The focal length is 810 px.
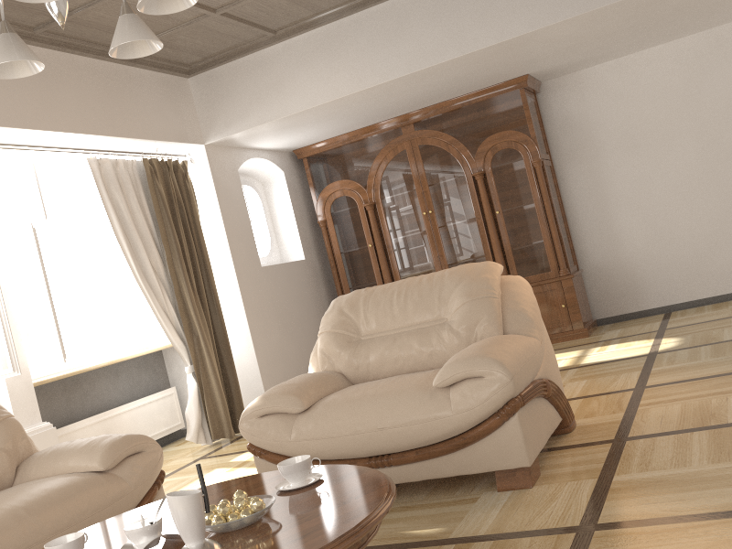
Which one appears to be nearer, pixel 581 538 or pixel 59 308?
pixel 581 538

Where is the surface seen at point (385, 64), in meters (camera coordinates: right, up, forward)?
(0.14, 1.53, 5.90)

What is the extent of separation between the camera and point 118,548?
2.26m

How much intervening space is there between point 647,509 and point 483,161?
4826 millimetres

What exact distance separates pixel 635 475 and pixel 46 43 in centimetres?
429

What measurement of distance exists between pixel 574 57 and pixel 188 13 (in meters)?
3.17

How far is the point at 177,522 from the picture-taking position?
6.55 ft

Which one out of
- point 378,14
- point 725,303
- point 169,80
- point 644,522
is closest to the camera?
point 644,522

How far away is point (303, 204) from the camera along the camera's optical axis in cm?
790

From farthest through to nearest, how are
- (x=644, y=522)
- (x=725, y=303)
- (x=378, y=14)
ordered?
(x=725, y=303), (x=378, y=14), (x=644, y=522)

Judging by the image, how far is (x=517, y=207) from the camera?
23.2 ft

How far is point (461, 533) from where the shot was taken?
9.37ft

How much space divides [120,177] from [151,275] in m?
0.74

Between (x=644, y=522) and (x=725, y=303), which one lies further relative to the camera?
(x=725, y=303)

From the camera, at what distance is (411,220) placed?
747cm

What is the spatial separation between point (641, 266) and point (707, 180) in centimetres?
93

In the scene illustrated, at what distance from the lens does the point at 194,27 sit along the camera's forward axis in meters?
5.59

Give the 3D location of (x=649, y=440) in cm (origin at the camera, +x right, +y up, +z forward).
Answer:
(120, -70, 341)

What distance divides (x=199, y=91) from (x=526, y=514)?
187 inches

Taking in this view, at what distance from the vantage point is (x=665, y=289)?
7.17m

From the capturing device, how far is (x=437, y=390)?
10.9ft

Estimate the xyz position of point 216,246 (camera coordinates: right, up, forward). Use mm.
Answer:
(-1217, 228, 6627)
